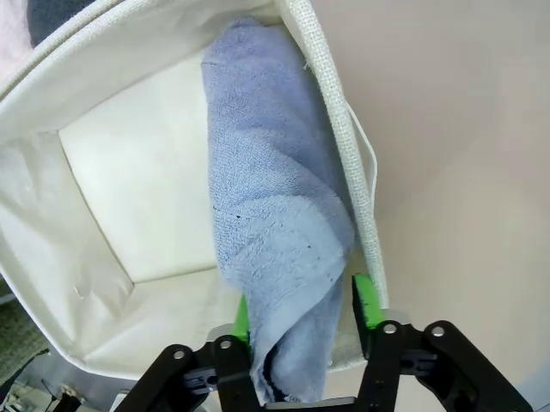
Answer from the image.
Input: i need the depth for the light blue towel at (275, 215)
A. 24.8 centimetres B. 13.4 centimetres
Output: B. 13.4 centimetres
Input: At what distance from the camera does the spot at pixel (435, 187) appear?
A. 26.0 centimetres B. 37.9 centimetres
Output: A. 26.0 centimetres
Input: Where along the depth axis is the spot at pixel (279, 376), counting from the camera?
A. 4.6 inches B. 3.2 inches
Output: A. 4.6 inches
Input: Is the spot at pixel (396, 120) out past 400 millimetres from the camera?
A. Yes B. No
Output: B. No
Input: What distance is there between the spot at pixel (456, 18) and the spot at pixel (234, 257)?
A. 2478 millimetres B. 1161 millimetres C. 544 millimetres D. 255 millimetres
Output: D. 255 millimetres
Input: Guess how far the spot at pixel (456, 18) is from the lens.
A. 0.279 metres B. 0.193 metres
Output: B. 0.193 metres
